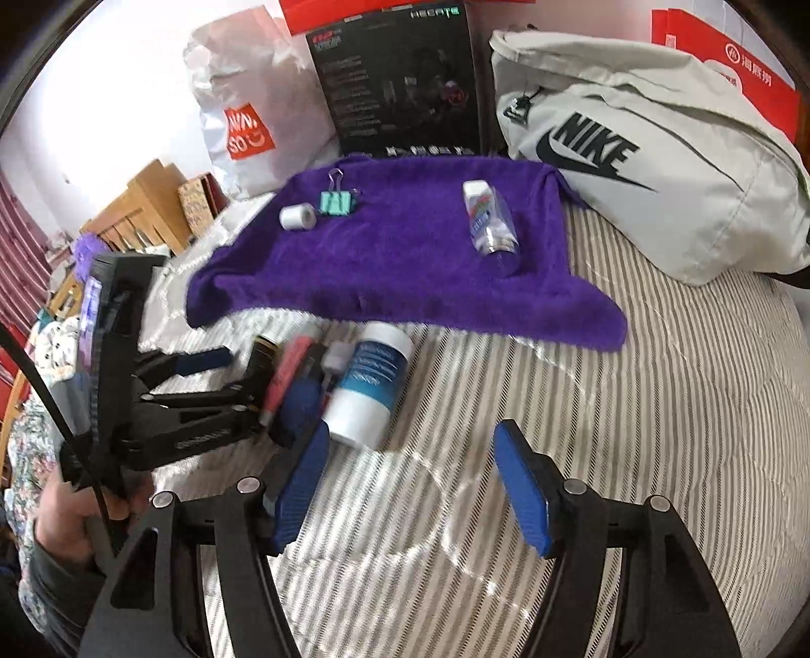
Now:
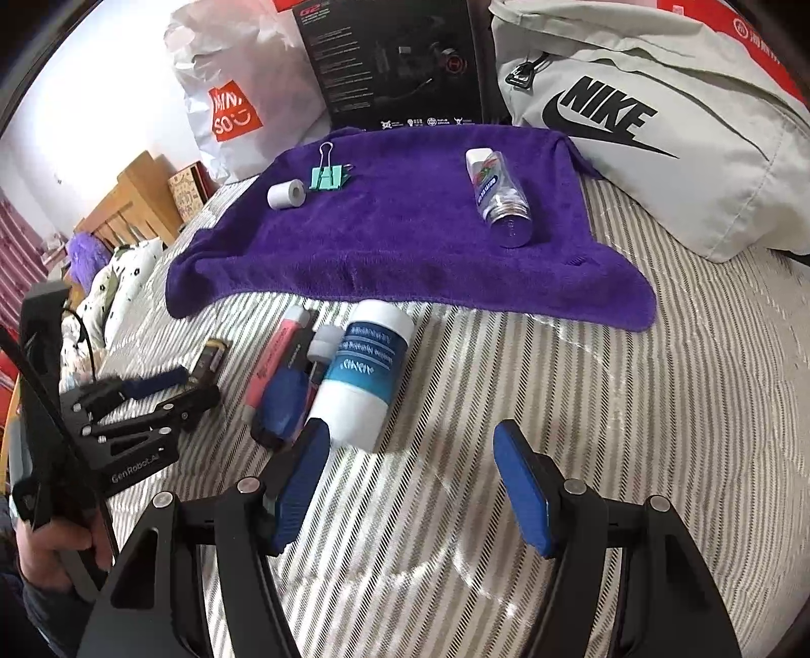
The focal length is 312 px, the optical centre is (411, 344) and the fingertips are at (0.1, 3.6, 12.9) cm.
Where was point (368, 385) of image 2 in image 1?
[374, 394]
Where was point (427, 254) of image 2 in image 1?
[427, 283]
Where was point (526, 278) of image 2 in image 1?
[512, 307]
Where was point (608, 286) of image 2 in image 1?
[583, 313]
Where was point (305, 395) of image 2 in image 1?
[319, 401]
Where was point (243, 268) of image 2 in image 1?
[260, 287]
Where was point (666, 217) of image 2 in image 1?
[646, 246]
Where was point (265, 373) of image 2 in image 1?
[282, 381]
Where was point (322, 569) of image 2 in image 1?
[329, 550]
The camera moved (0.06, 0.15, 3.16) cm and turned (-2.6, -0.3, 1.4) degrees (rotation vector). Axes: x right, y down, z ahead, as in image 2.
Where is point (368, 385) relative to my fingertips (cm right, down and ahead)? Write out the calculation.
Same point in image 1: (374, 394)
Lens distortion: small
Corrected for the turn = (374, 394) rotated by (2.6, 0.3, -1.4) degrees = (377, 380)
Shift in x = 377 - 368 = 9 px, too small to triangulate
Estimated depth ~ 14.3 cm
Right of the camera = (x - centre x) * depth / focal length = (368 - 411) * 14.3 / 312 = -2.0 cm
Down from the camera = (y - centre y) * depth / focal length = (385 - 344) * 14.3 / 312 = 1.9 cm
Offset = (right, down, depth) - fingertips = (-2.0, 1.9, 14.3) - (0.1, 3.6, 12.9) = (-2.1, -1.7, 1.4) cm
Between the fingers? no
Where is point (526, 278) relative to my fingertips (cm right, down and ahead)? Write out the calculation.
Same point in image 1: (512, 307)
Lens distortion: too large to triangulate
Estimated depth ~ 15.3 cm
Right of the camera ~ 6.0 cm
Down from the camera ~ -3.5 cm
Offset = (right, down, depth) - fingertips = (6.0, -3.5, 15.3) - (0.1, 3.6, 12.9) = (5.9, -7.1, 2.4) cm
Between the fingers? no
